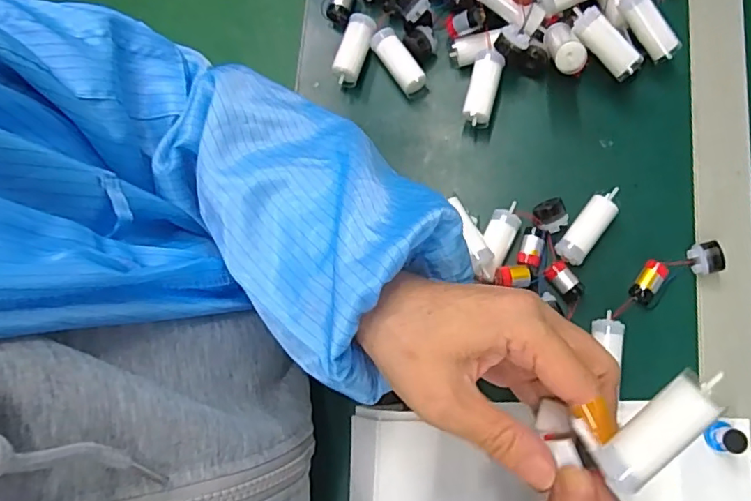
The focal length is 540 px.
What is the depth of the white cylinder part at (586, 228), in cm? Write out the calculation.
Endpoints: (616, 188), (564, 261)
Real size ~ 6.1 cm
Apparent size = sqrt((616 - 564)**2 + (261 - 188)**2) = 90 px
Depth = focal length * real size / apparent size = 540 * 6.1 / 90 = 36.6 cm
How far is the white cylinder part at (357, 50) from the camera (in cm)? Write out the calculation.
Endpoints: (367, 14), (341, 86)
Real size ~ 5.7 cm
Apparent size = sqrt((367 - 341)**2 + (86 - 14)**2) = 77 px
Depth = focal length * real size / apparent size = 540 * 5.7 / 77 = 40.0 cm
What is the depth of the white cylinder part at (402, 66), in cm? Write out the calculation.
Endpoints: (375, 31), (420, 93)
Real size ~ 5.7 cm
Apparent size = sqrt((420 - 375)**2 + (93 - 31)**2) = 77 px
Depth = focal length * real size / apparent size = 540 * 5.7 / 77 = 40.0 cm
